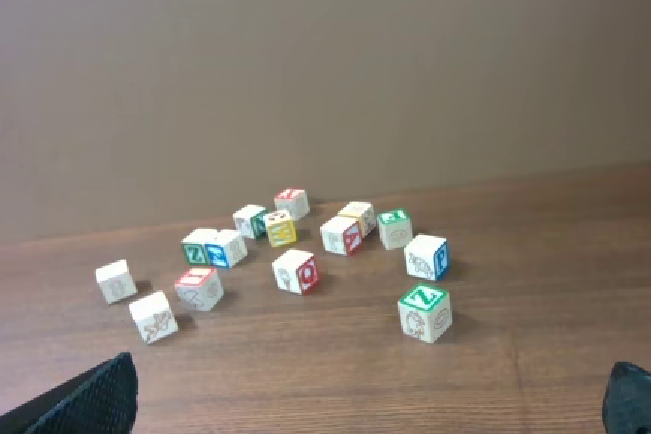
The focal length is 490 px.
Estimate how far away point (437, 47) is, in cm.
55.8
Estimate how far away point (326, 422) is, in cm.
32.3
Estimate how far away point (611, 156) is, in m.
0.605
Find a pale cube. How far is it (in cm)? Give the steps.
Location: (294, 267)
Edge pixels: (289, 250), (302, 293)
Size in the image = sqrt((302 - 289)^2 + (293 - 250)^2) = 45 px
Actual size ≈ 4.3 cm
Distance = focal length * actual size / size in the image = 490 * 4.3 / 45 = 46.8 cm
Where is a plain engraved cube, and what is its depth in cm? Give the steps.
Location: (424, 304)
Edge pixels: (425, 285), (425, 340)
Size in the image = 340 - 285 = 55 px
Actual size ≈ 4.3 cm
Distance = focal length * actual size / size in the image = 490 * 4.3 / 55 = 38.3 cm
